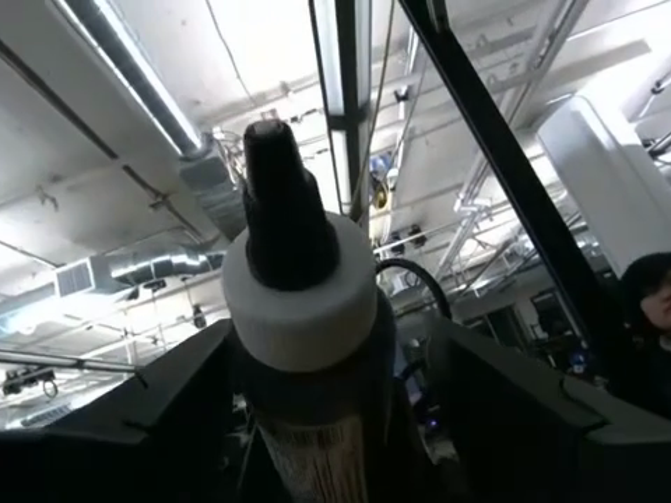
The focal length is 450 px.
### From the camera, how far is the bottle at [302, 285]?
About 0.07 m from the camera.

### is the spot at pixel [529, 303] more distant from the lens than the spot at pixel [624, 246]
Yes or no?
Yes

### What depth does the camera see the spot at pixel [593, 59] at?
About 3.82 m.

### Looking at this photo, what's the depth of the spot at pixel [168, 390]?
Roughly 0.07 m from the viewpoint.

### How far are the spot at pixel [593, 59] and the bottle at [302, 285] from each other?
About 4.55 m, straight-line.

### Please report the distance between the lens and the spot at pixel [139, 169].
Looks like 3.03 m.

